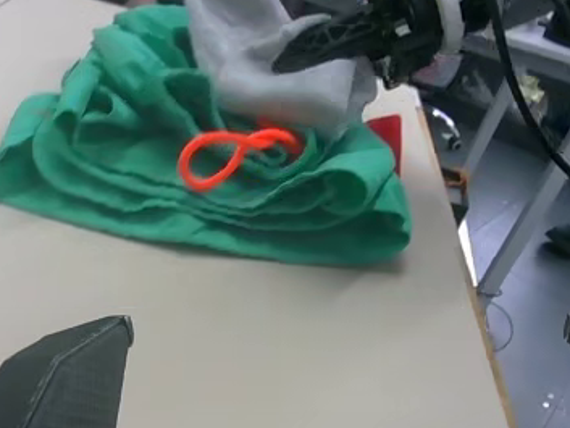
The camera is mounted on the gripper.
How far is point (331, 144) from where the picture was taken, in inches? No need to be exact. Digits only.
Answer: 15
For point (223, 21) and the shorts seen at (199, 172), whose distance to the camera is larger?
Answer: point (223, 21)
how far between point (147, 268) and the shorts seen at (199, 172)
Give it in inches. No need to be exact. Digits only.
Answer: 3
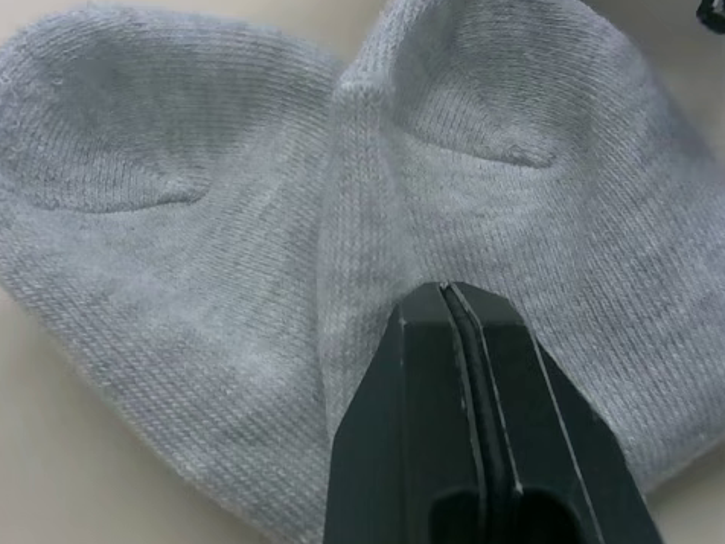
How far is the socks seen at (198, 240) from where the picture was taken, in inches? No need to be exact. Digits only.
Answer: 4
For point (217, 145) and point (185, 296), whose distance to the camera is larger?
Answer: point (217, 145)
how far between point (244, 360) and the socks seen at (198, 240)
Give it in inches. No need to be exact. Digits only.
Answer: 1
